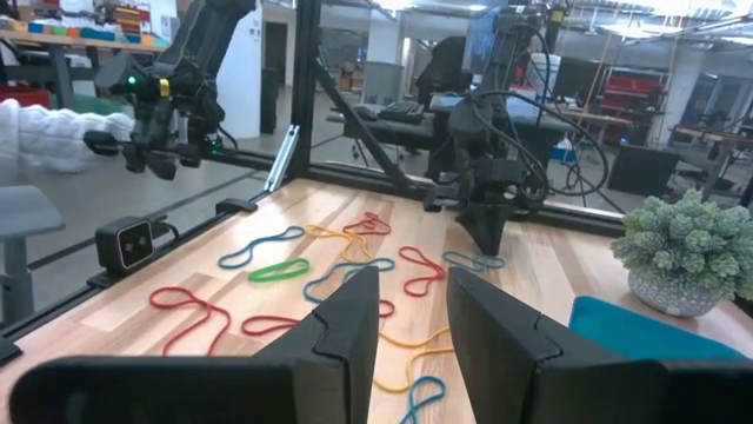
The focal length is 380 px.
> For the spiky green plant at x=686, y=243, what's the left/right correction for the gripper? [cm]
32.6 to the right
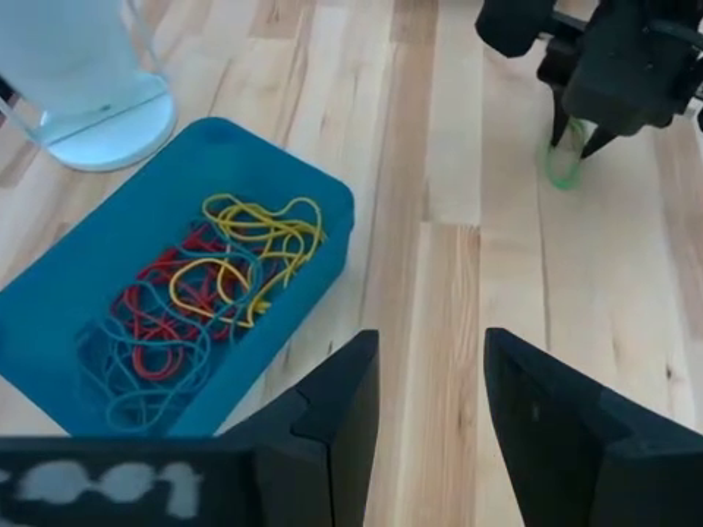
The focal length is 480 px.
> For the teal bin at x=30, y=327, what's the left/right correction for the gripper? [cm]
21.4 to the left
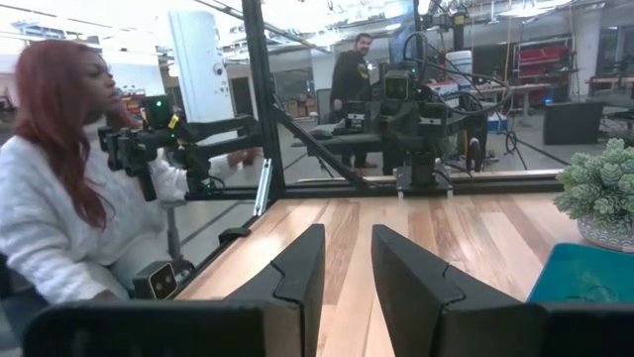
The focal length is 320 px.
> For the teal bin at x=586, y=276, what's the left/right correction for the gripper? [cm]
27.2 to the right
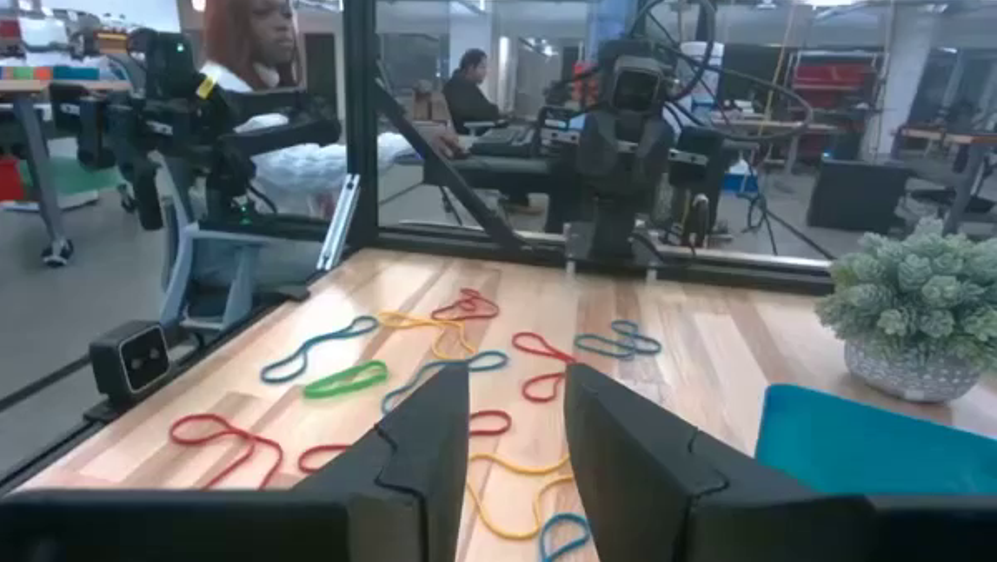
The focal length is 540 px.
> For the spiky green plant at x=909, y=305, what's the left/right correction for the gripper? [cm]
33.0 to the right
